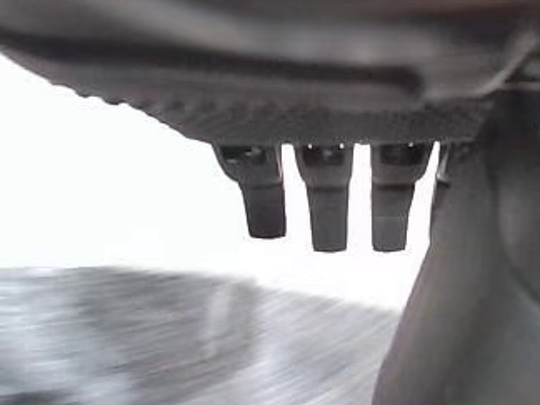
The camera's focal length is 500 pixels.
### the camera and the surface at x=414, y=59 more than 8 centimeters apart? Write 1 for yes and 0 for no.
0

### Is the gap between the camera and the surface at x=120, y=285 smaller than 30 centimeters? Write 1 for yes and 0 for no.
0

### Depth to the surface at x=382, y=194, please.
That's 16.3 centimeters.

### depth check: the surface at x=260, y=400 vs the surface at x=507, y=354, which is farther
The surface at x=260, y=400 is further away.

### For the surface at x=475, y=210 and the surface at x=217, y=350, whose distance to the camera is larger?
The surface at x=217, y=350 lies farther out.

